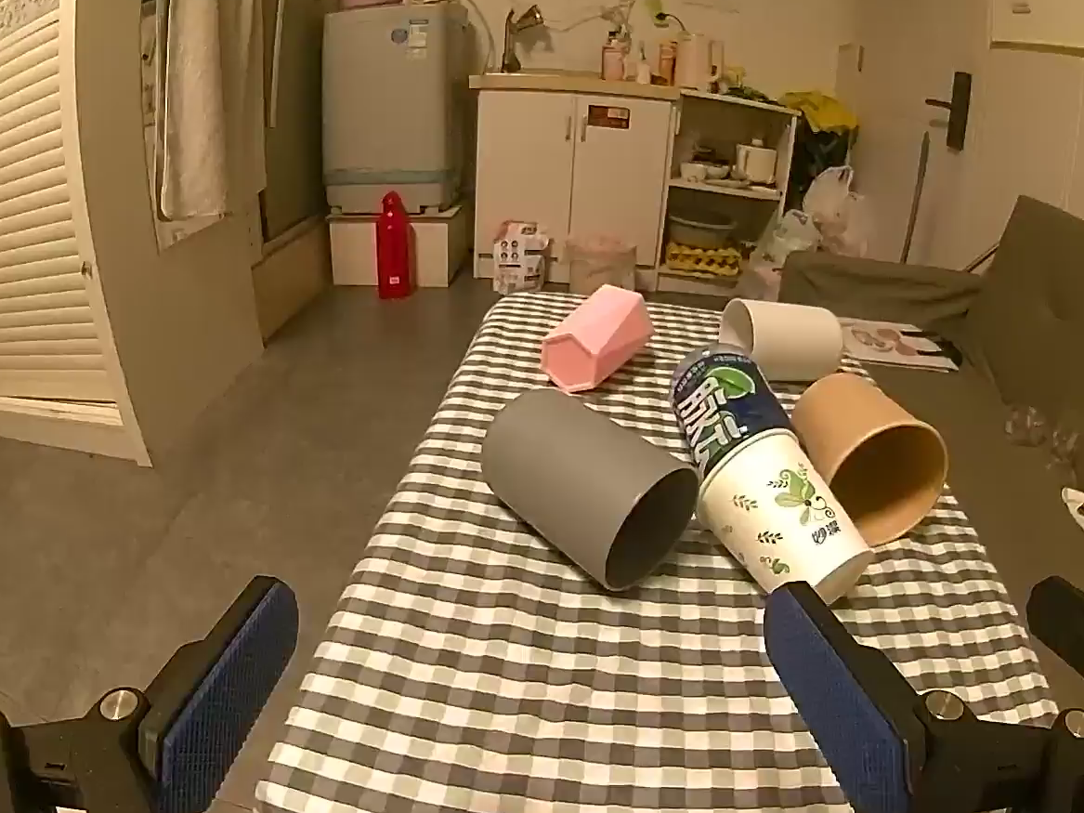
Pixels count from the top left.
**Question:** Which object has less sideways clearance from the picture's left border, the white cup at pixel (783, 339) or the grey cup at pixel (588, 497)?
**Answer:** the grey cup

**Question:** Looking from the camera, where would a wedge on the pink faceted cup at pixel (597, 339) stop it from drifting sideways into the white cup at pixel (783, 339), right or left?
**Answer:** right

